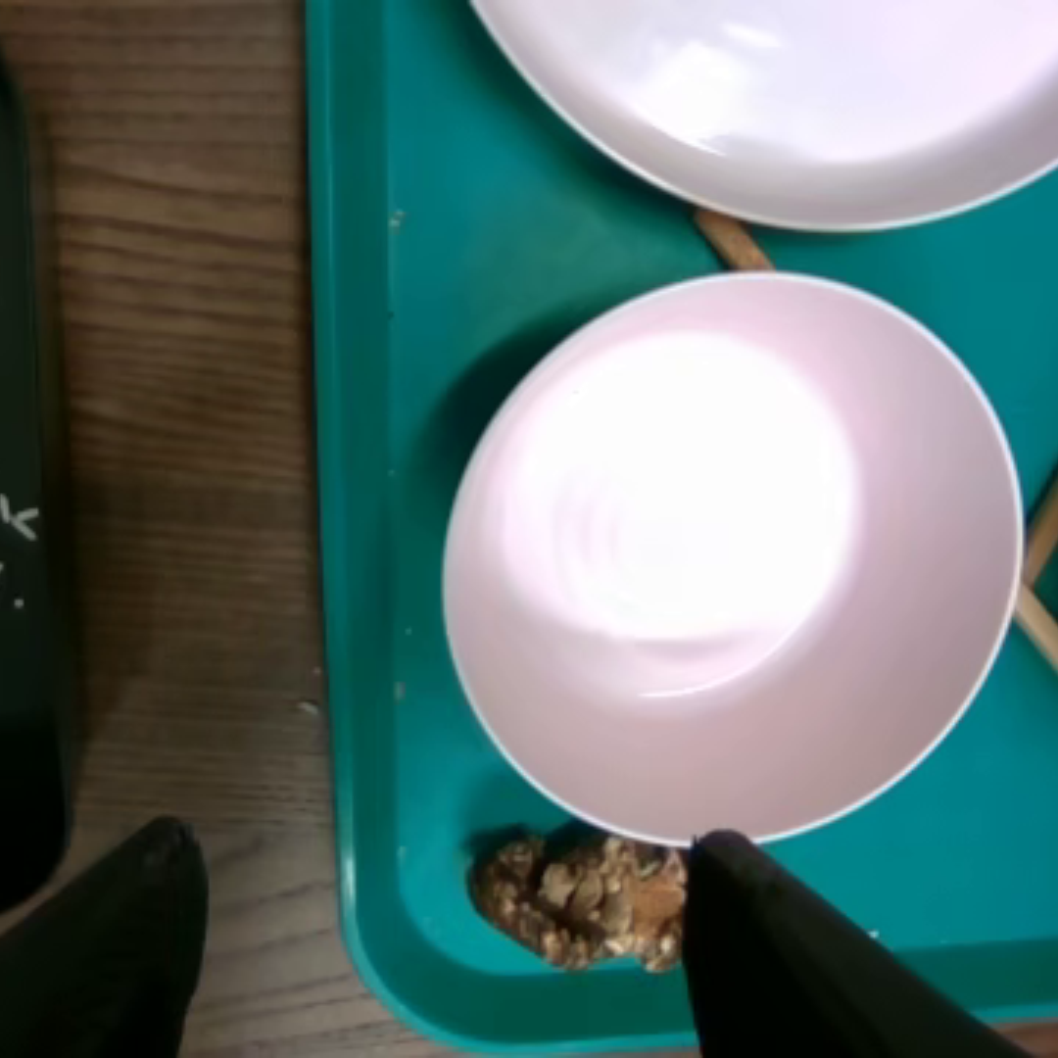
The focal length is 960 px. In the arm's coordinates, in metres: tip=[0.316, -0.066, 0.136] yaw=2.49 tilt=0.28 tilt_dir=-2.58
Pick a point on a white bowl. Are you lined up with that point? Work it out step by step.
White bowl: pixel (730, 574)
Going straight down, the gripper lands at: (389, 561)
Offset right in the picture ≈ 0.080 m
Offset up in the picture ≈ -0.002 m
Picture right, in the arm's axes = (cos(yaw), sin(yaw)) = (cos(2.49), sin(2.49)) = (-0.795, 0.606)
Picture up, in the arm's axes = (-sin(yaw), cos(yaw)) = (-0.606, -0.795)
Move = offset right * picture right + offset up * picture up = 0.080 * (-0.795, 0.606) + (-0.002) * (-0.606, -0.795) = (-0.062, 0.050) m
New position = tip + move = (0.316, -0.066) + (-0.062, 0.050) = (0.254, -0.016) m
Length of the move = sqrt((-0.062)^2 + 0.050^2) = 0.080 m
Lined up (within 0.02 m)? 0.080 >= 0.02, so no
